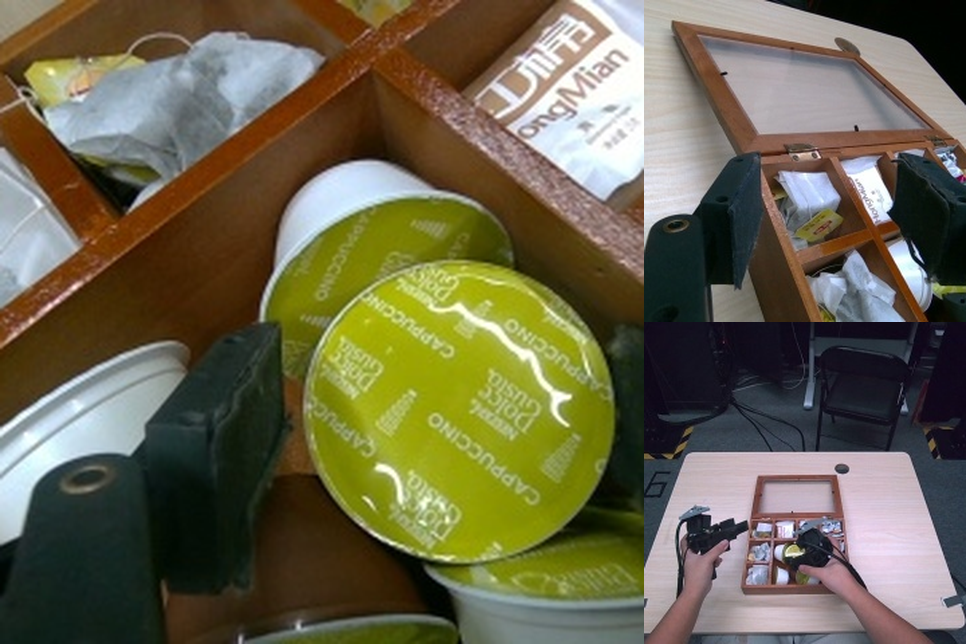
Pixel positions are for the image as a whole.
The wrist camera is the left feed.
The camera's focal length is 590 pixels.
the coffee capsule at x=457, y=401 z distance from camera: 8.2cm
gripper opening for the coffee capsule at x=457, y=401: 4.5cm
